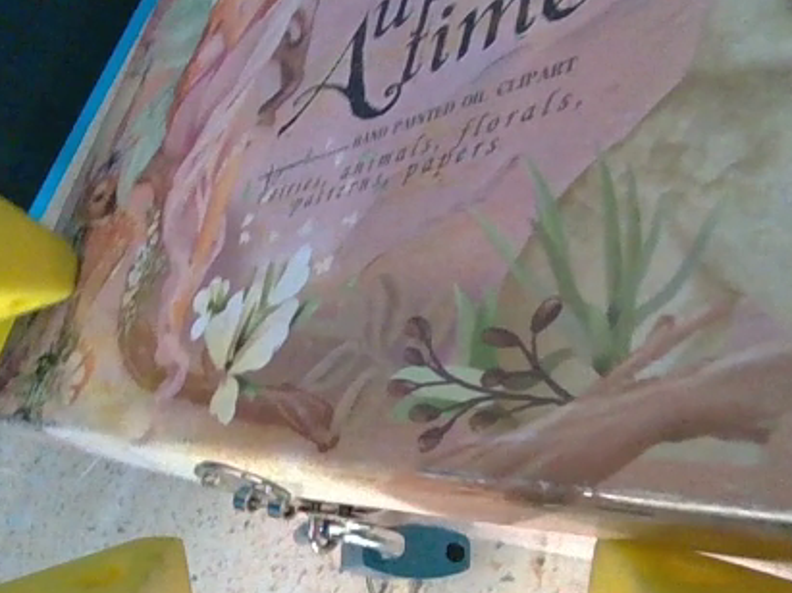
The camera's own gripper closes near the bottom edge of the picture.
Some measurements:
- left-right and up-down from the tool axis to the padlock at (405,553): Right by 5 millimetres, down by 50 millimetres.
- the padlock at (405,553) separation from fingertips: 73 millimetres.
